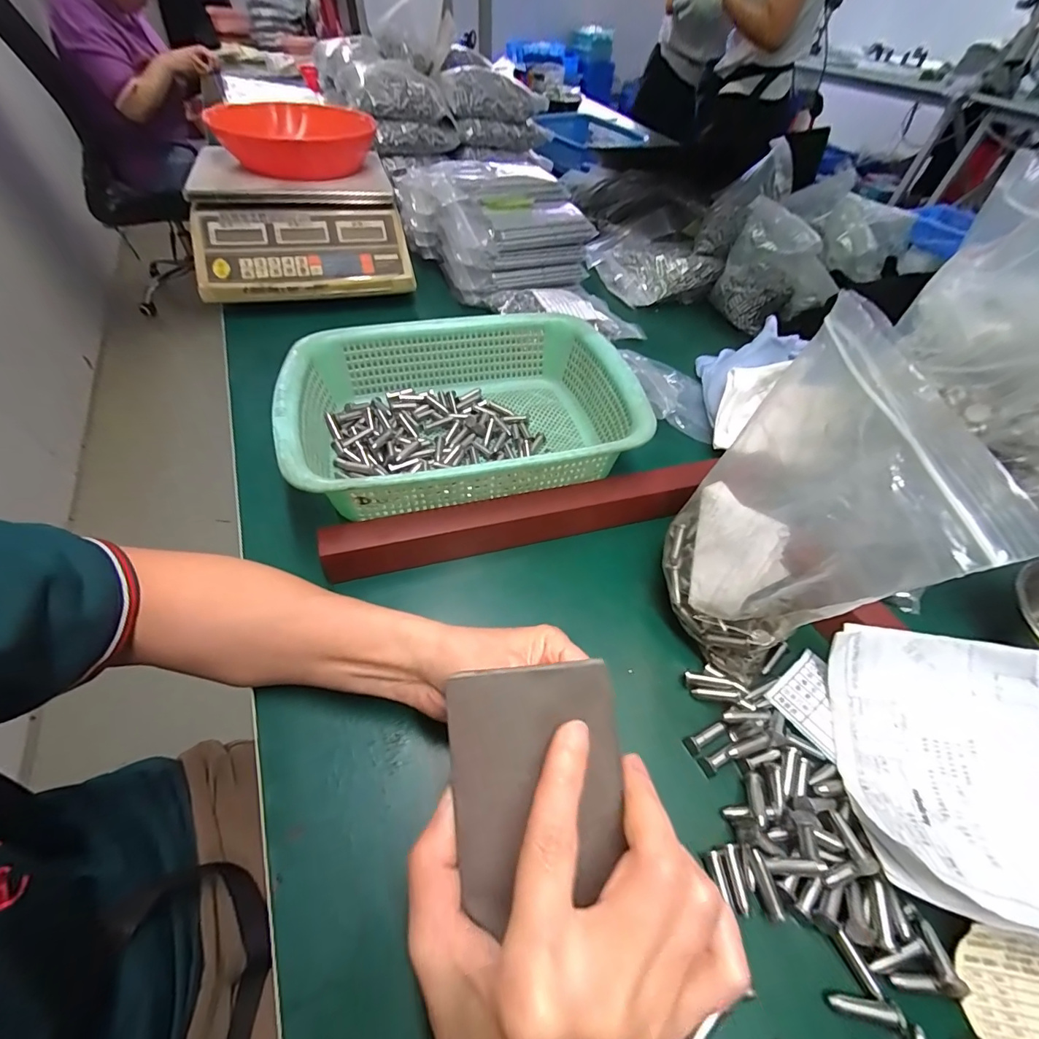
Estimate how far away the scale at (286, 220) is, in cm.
60.3
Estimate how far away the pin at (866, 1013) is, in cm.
20.6
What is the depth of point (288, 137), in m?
0.592
